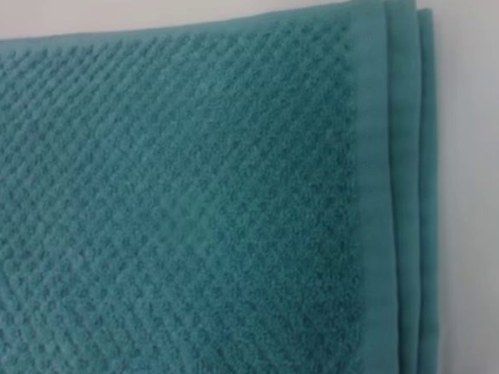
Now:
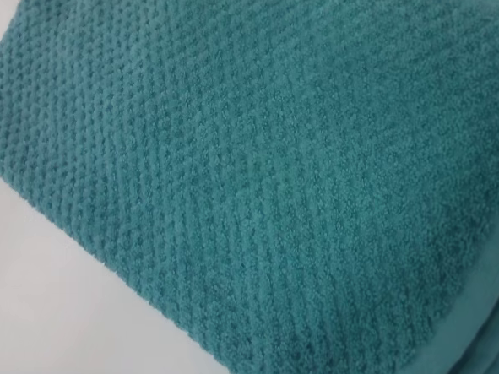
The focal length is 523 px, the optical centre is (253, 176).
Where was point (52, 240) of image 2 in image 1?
out of view
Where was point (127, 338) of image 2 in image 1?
out of view
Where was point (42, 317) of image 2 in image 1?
out of view
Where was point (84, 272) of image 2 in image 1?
out of view
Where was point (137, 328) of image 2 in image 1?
out of view
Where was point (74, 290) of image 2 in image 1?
out of view
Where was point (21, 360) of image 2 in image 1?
out of view
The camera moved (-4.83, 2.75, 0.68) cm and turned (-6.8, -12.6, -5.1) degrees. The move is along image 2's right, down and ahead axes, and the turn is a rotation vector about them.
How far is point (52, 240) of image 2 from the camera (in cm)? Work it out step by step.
Match in image 1: out of view, so can't triangulate
Estimated depth ~ 27.7 cm
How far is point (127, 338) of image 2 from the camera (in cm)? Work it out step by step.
Match in image 1: out of view, so can't triangulate
Estimated depth ~ 26.1 cm
